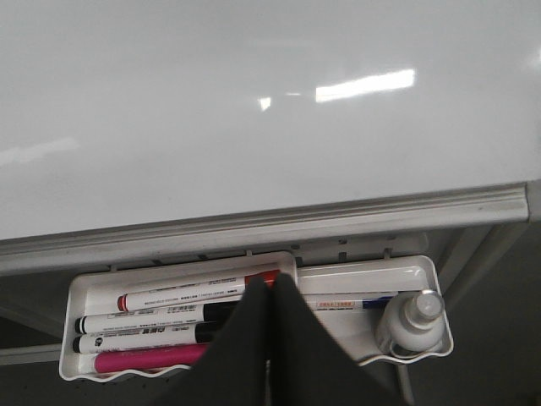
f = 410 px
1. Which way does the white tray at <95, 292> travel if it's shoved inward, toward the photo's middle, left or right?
right
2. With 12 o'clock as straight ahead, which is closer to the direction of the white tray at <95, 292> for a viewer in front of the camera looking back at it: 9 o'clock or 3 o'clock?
3 o'clock
